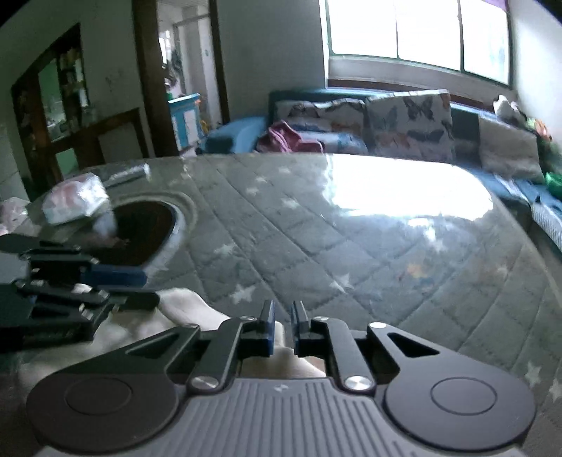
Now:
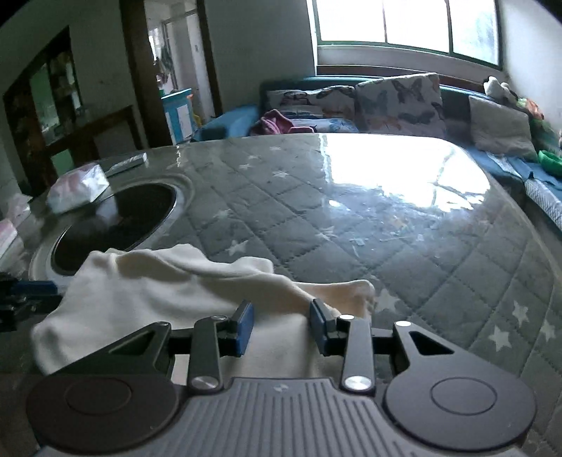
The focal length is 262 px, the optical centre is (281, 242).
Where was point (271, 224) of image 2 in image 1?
[280, 266]
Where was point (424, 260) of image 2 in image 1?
[444, 318]
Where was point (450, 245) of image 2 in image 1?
[470, 298]
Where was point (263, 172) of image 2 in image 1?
[272, 199]
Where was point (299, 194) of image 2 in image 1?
[310, 229]
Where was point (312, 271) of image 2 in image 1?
hidden
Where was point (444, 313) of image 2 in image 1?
hidden
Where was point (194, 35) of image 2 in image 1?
[205, 40]
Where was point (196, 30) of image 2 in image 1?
[207, 35]
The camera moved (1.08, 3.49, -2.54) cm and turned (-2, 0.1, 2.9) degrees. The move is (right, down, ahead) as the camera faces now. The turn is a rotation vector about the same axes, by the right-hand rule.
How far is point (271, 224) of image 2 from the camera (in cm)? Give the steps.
In image 1: (280, 266)
Lens distortion: small
Without the rotation = (280, 266) rotated by (2, -0.1, -2.9) degrees = (281, 257)
Disparity in y = 257 - 224 = 33 px
Pixels from centre = 257 - 242 = 15 px
Depth = (focal length × move down - pixels from centre × move ahead) / disparity = (262 × 3.49 - 15 × (-2.54)) / 33 = (914.38 - (-38.1)) / 33 = 952.48 / 33 = 28.9 cm
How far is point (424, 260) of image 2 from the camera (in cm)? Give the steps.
In image 1: (444, 318)
Lens distortion: too large to triangulate
Depth ≈ 21.4 cm
